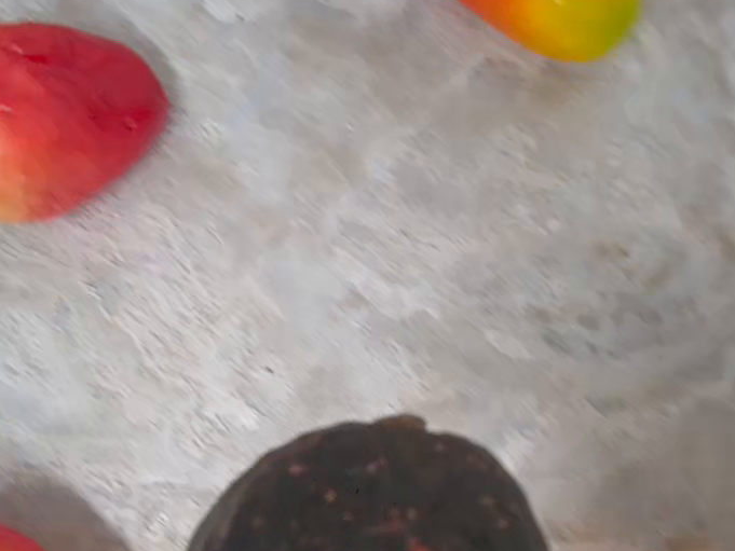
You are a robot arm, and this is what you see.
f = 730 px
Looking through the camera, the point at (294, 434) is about two hundred forty-six millimetres away.
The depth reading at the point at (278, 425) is two hundred forty-six millimetres.
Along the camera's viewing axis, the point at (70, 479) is two hundred forty-one millimetres out.
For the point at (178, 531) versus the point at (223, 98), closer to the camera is the point at (178, 531).
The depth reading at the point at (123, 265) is two hundred fifty-nine millimetres.
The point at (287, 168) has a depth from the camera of two hundred sixty-nine millimetres.
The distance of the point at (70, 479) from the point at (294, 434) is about seventy-five millimetres.
